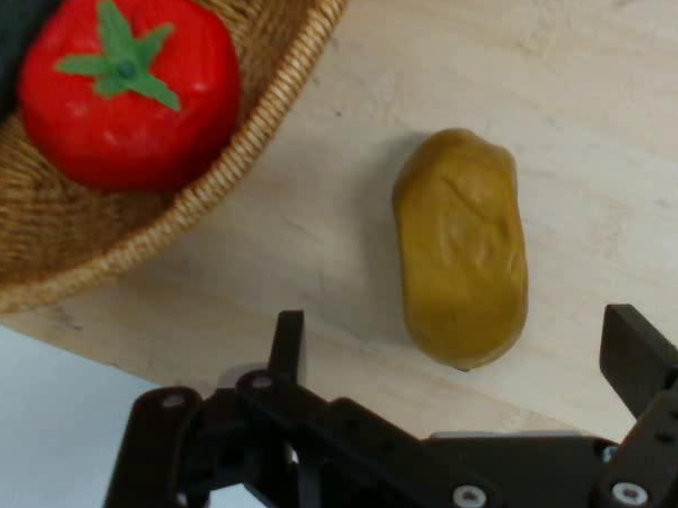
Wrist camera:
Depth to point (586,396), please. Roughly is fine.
28cm

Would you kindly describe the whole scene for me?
A brownish-yellow, potato-like object lies on a pale wooden surface. At the upper left, a woven basket holds a shiny red tomato with a green top, next to something dark at the edge. Black gripper parts reach in from the bottom of the view.

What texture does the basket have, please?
A woven, wicker-like texture

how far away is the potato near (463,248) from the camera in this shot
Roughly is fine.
24cm

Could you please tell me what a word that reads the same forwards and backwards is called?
A word that reads the same in both directions is called a palindrome.

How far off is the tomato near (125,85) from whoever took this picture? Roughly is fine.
23cm

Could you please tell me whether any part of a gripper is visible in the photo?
Yes, black gripper parts are visible along the bottom of the photo.

